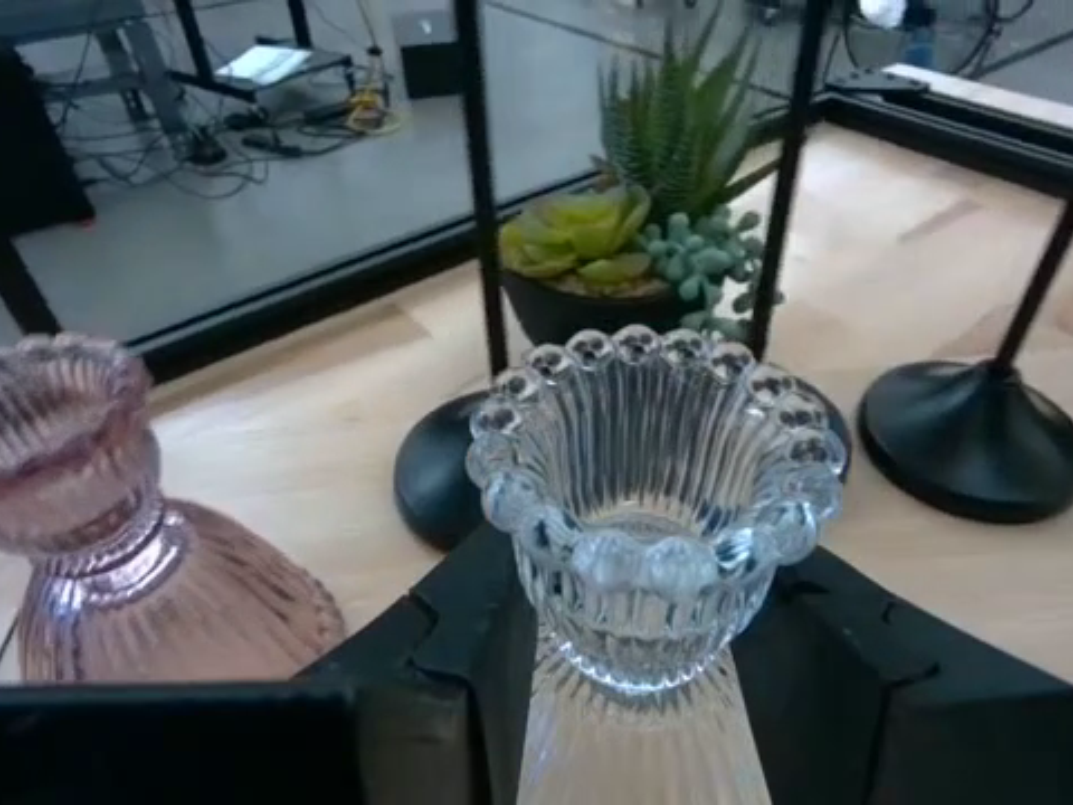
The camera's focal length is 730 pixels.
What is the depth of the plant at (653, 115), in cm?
30.6
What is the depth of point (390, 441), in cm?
24.3
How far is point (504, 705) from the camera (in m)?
0.08
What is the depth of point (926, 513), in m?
0.22
